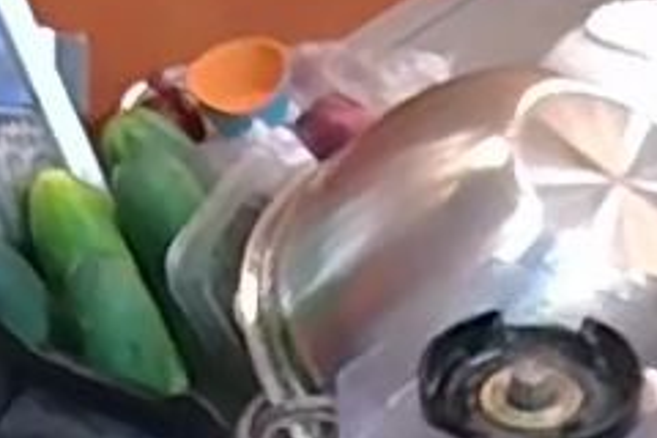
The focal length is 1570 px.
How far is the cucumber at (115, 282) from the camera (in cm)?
76.4
